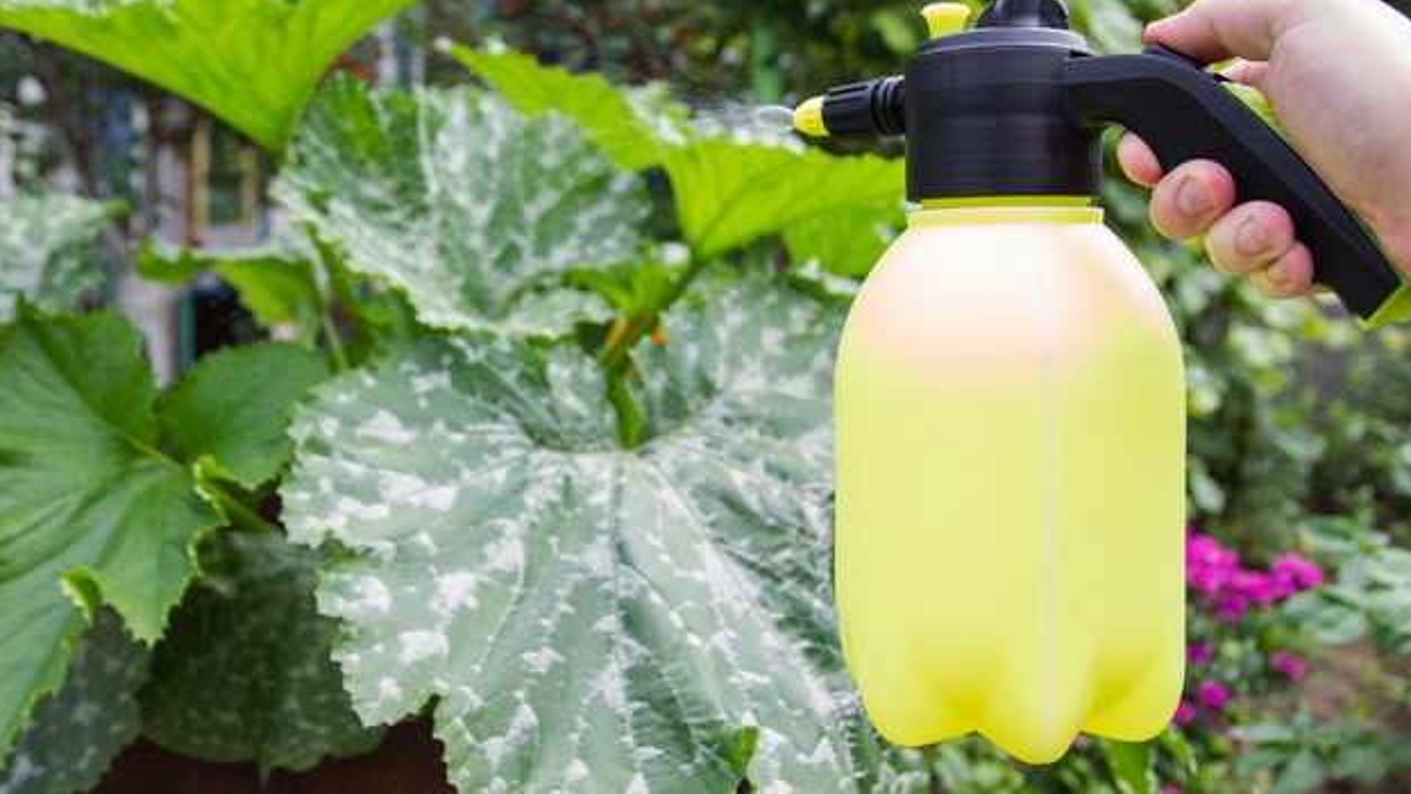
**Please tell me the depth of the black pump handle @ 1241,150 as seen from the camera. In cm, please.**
51.2 cm, roughly.

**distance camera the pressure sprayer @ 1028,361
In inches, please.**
Looks like 19.0 in.

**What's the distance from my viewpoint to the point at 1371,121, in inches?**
The camera is 19.3 in from the point at 1371,121.

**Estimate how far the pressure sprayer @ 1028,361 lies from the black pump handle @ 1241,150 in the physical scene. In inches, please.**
They're about 4.1 in apart.

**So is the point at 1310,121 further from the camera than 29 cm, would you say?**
yes

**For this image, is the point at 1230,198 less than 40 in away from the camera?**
yes

